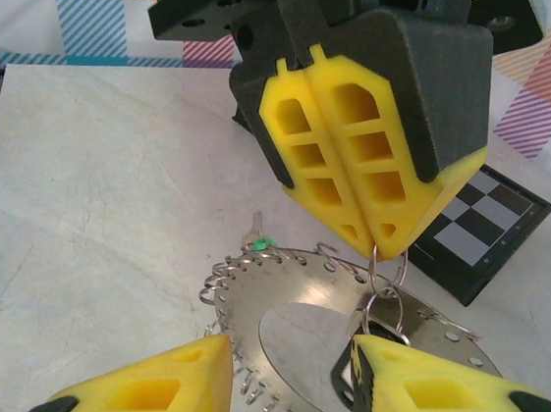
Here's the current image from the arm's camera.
Q: Along the viewing direction, how far away is pixel (404, 239)? [cm]
A: Maybe 10.3 centimetres.
Q: Pixel (304, 213) vs pixel (103, 98): is the first one nearer the camera?
A: Yep.
Q: Give the depth of pixel (145, 283) relative to the camera. [cm]
A: About 30.4 centimetres.
Q: Who's closer to the camera, pixel (152, 405) or pixel (120, 222)?
A: Pixel (152, 405) is nearer the lens.
Q: What is the depth value of pixel (109, 106)? [cm]
A: Somewhere near 48.4 centimetres.
